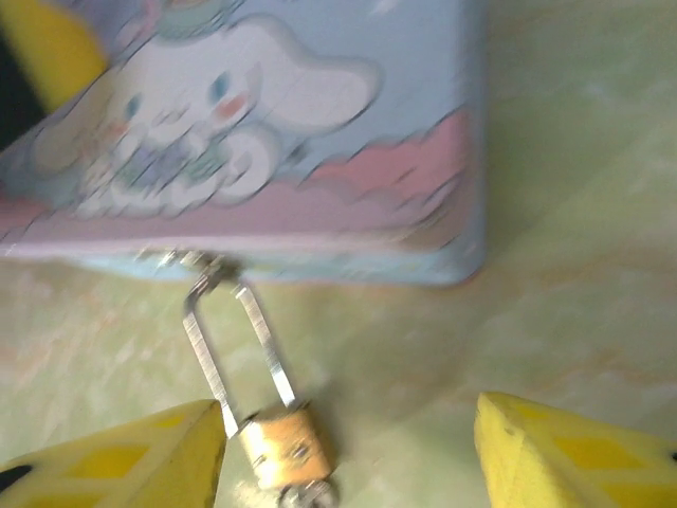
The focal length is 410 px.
> Quick one: gripper-relative move to the cartoon tin at <318, 139>, all three components? Reply in plain English.
0.007 m to the left, 0.056 m up and 0.029 m forward, relative to the hand.
> Quick one: gripper-relative move to the padlock at <284, 446>, all three components? Reply in plain English.
0.022 m to the left, 0.048 m down and 0.032 m forward, relative to the hand.
> Project the fingertip-to-shackle at <203, 365> vector onto the approach axis: how long is it? Tell me briefly.
0.073 m ahead.
> Exercise: find the lateral displacement from the fingertips to the shackle at <203, 365>. Tell me briefly.
0.062 m to the left, more or less.
